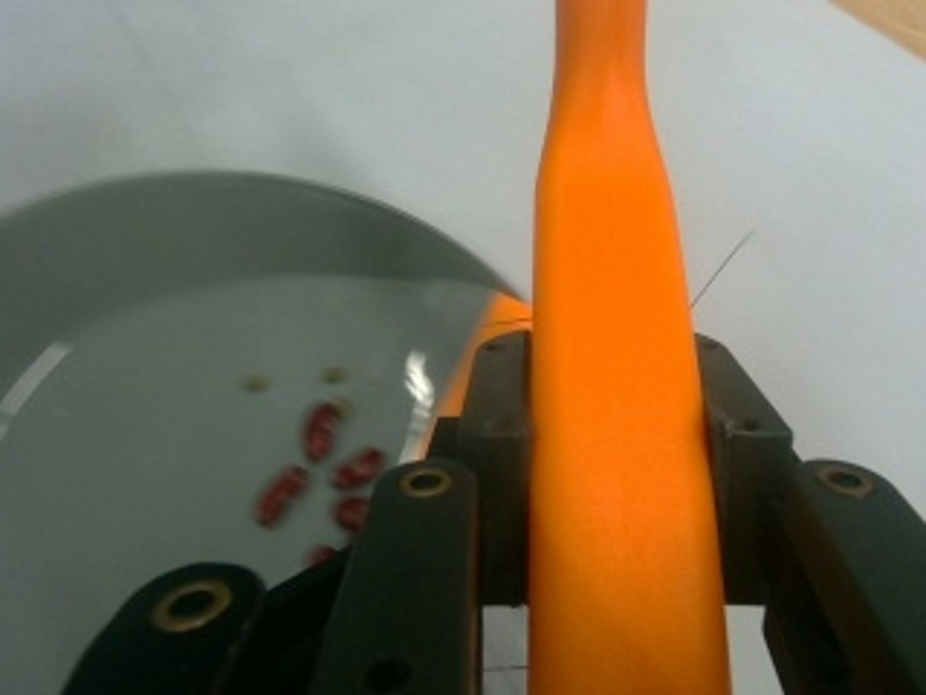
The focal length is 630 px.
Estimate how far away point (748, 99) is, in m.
0.27
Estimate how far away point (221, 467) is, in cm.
17.9
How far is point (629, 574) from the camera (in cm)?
7.2
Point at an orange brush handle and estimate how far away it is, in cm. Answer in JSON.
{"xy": [623, 563], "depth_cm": 7.3}
